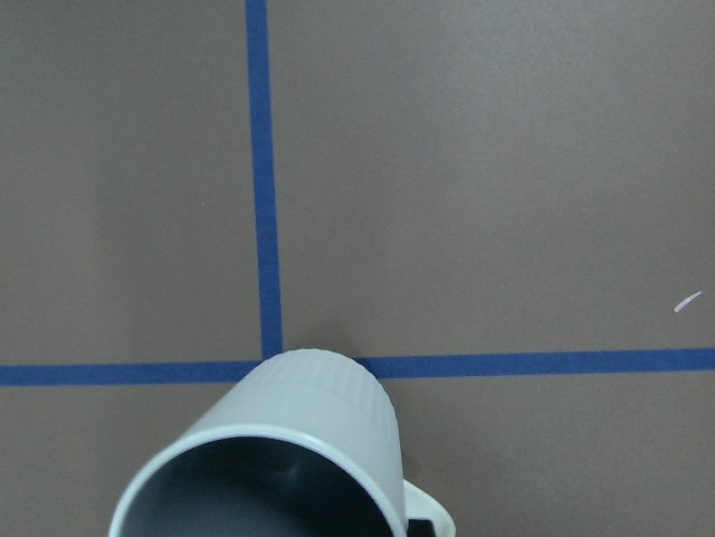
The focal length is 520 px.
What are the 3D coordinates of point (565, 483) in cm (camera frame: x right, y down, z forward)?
(9.5, 9.9, 23.6)

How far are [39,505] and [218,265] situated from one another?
0.14 m

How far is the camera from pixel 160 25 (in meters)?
0.25

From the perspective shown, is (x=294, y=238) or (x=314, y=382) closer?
(x=314, y=382)

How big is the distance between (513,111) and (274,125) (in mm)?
111

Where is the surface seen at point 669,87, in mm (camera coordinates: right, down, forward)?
(142, -81, 234)

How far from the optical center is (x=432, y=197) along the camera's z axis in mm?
240

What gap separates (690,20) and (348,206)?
17.8cm

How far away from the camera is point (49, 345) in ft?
0.81

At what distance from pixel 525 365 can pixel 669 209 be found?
0.10 metres

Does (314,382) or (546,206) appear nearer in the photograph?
(314,382)

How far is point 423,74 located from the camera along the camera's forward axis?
240 mm

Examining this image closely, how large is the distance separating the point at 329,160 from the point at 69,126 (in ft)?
0.41

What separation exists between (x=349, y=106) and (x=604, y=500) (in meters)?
0.22

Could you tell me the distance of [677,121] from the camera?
0.769 feet

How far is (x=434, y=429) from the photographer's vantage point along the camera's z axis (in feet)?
0.79

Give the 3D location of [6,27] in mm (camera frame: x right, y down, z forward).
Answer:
(-172, -116, 249)

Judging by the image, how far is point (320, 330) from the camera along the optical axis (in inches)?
9.53

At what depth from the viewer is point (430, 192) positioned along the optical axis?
0.24 metres

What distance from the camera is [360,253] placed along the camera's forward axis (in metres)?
0.24
